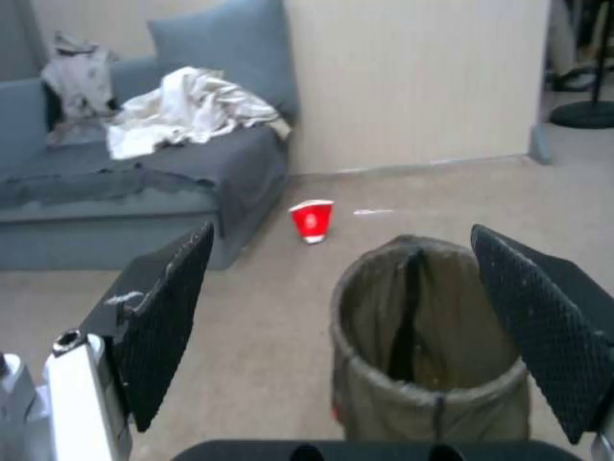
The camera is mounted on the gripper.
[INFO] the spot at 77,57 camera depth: 1.59 m
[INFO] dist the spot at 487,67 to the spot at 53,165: 1.86 m
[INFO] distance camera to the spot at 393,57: 1.45 m
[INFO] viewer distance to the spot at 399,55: 1.44 m
